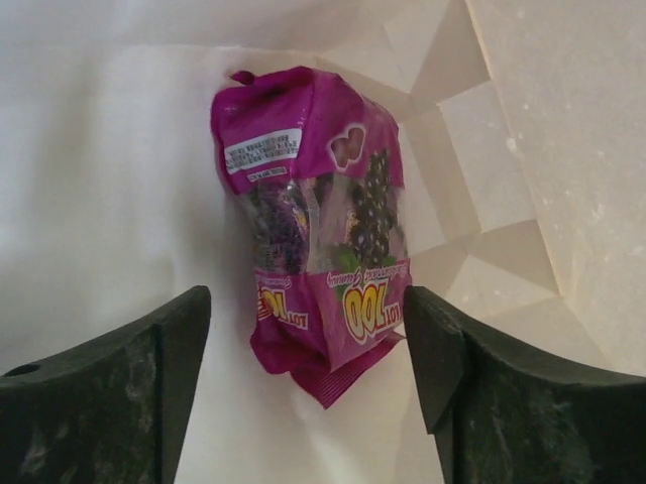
Query: At which pixel can you see the purple bag, and how far away, in mm?
Result: (314, 202), 191mm
Query: I'm checking: the spot at (123, 262) further than 86mm from the camera?
Result: Yep
Query: Can you tell how far the spot at (348, 213) is from the camera? Tell me briefly.
Result: The depth is 209mm.
